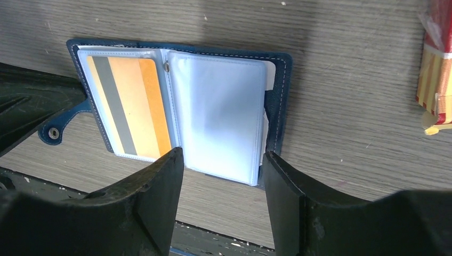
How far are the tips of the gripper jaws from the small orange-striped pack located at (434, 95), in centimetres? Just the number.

11

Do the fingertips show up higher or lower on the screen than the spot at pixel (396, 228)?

higher

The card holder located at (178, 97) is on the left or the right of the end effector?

left

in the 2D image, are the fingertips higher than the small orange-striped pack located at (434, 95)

no

